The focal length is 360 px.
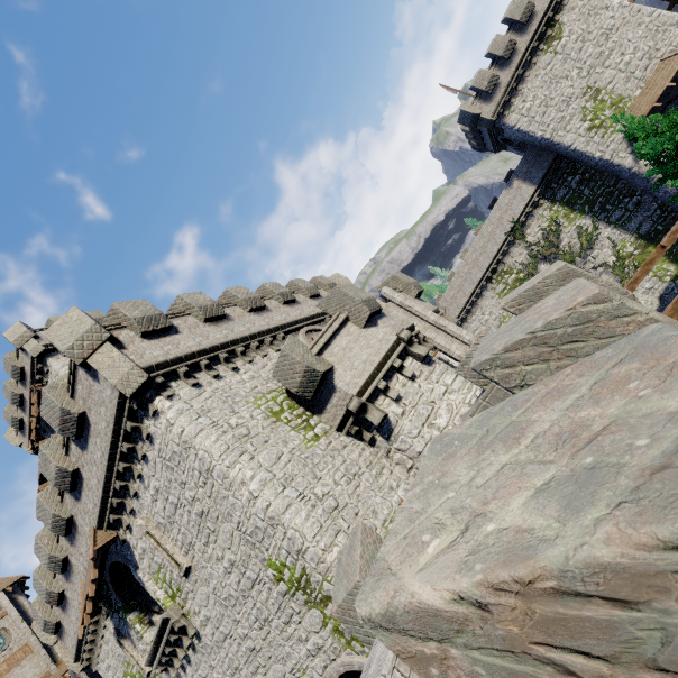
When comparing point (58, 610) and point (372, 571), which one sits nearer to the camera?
point (372, 571)

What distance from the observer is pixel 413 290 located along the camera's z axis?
65.8 ft

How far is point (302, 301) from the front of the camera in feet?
74.7

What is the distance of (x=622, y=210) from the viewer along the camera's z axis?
32.7m

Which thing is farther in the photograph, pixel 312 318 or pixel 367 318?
pixel 312 318

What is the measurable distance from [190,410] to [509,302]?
9.84 m

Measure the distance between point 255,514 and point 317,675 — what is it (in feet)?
17.6

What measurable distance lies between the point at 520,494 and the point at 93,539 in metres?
17.8

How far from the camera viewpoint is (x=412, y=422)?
13.1m

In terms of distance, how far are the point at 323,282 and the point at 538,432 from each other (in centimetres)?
2522

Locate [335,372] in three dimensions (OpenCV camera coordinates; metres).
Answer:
(-0.16, 1.26, 13.55)

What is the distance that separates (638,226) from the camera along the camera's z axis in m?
32.4

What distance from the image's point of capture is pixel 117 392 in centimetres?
1153

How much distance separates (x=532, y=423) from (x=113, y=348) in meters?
13.2

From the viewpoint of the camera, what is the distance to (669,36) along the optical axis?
27109 millimetres

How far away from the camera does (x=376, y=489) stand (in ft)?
39.1

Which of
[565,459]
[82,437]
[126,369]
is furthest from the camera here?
[82,437]

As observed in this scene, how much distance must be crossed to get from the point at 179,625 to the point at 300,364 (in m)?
10.9

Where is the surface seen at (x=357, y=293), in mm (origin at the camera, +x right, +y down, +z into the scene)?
(738, -1824, 14582)

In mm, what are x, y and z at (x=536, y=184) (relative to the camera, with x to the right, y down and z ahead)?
(18665, -14609, 34667)

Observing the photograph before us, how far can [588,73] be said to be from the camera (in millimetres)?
29484

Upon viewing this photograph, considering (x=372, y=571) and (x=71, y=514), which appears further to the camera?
(x=71, y=514)

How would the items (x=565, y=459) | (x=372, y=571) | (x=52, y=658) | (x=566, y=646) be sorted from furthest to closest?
(x=52, y=658) > (x=372, y=571) > (x=565, y=459) > (x=566, y=646)
